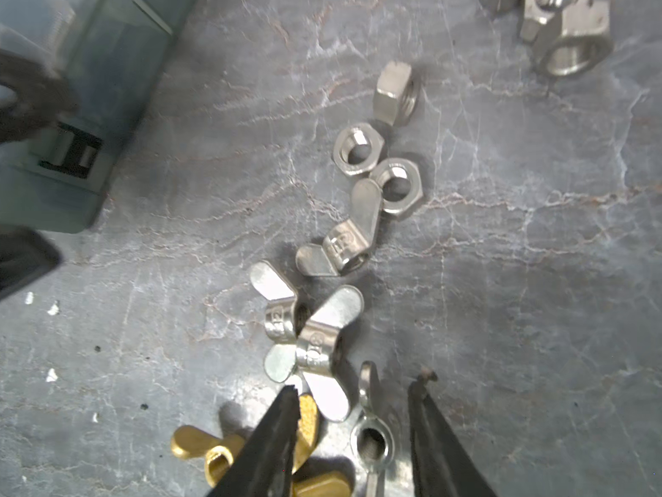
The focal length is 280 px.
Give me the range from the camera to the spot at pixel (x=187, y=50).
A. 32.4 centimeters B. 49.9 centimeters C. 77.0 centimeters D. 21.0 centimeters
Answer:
D
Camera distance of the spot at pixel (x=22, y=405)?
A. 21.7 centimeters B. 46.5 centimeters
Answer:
A
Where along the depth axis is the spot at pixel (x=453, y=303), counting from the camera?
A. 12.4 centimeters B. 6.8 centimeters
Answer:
A
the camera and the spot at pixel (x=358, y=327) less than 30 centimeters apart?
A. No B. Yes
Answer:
B
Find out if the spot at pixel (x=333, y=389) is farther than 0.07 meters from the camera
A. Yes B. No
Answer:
A
